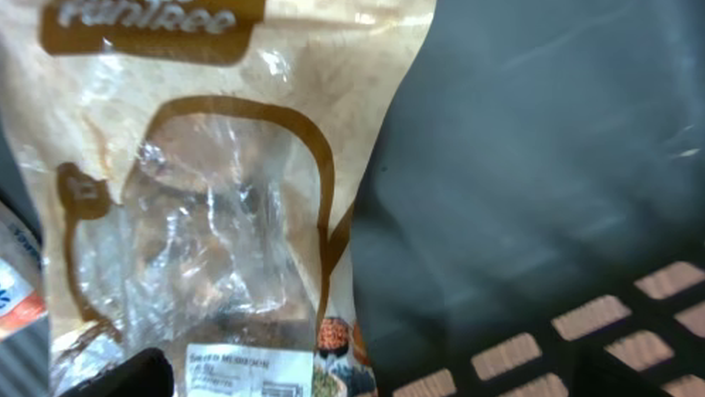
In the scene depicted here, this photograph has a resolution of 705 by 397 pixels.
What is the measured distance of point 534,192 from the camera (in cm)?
19.0

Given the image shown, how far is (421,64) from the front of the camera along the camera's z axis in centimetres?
17.5

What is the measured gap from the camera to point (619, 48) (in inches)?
6.89

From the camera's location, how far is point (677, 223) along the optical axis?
0.191m

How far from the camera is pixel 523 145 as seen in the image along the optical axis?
0.606 ft

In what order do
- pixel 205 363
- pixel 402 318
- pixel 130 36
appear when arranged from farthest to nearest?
pixel 402 318
pixel 205 363
pixel 130 36

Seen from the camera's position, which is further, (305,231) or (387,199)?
(387,199)

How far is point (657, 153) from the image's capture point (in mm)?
185

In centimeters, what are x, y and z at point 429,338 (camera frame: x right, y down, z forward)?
(3.5, 6.3, 20.6)

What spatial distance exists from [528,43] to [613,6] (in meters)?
0.033

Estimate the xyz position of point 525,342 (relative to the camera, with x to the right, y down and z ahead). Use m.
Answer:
(0.073, 0.060, 0.190)

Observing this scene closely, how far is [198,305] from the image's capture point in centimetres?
16.2

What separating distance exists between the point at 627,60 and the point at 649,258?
8.3 centimetres

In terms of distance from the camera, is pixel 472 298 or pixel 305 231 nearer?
pixel 305 231

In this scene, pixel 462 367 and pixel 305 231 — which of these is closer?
pixel 305 231

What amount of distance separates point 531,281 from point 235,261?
0.417 feet

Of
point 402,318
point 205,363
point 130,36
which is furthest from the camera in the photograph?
point 402,318

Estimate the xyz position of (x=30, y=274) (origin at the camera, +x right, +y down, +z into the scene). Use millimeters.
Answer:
(-124, 29, 175)

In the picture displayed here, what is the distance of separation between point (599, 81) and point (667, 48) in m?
0.027

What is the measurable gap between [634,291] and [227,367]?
16.3 cm

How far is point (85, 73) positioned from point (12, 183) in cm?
7.3

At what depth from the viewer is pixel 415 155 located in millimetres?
185

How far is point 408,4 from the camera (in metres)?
0.148
